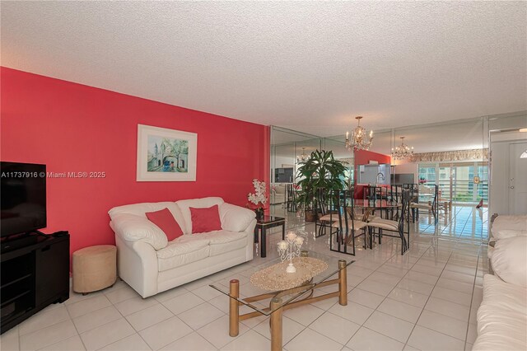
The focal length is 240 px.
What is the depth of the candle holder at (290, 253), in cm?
232.0
